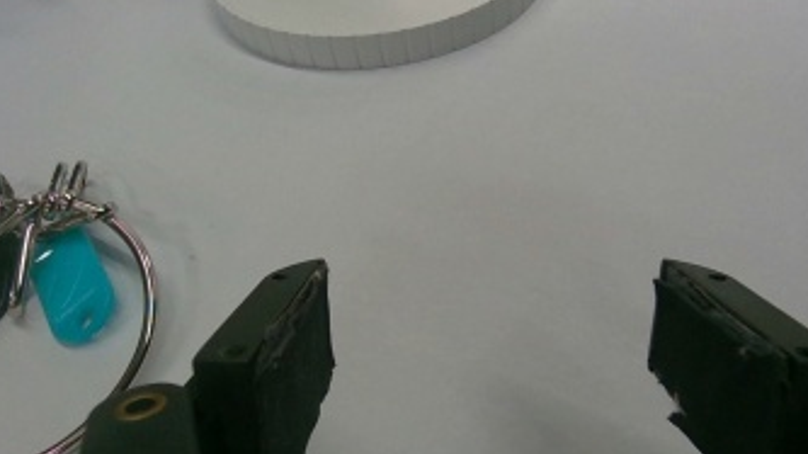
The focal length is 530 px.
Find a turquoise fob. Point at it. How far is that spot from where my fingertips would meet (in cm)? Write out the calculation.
Where the fingertips would meet: pixel (486, 304), depth ≈ 11.2 cm
Turquoise fob: pixel (69, 275), depth ≈ 16.2 cm
Forward = object depth − fingertip depth = 16.2 − 11.2 = 5.0 cm
Right of the fingertips ≈ -12.5 cm
Down from the fingertips ≈ -0.5 cm
Distance = √(forward² + right² + down²) = √(5.0² + (-12.5)² + (-0.5)²) = 13.5 cm
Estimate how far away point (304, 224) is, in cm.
17.6
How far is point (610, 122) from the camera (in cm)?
19.3
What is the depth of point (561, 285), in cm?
15.7
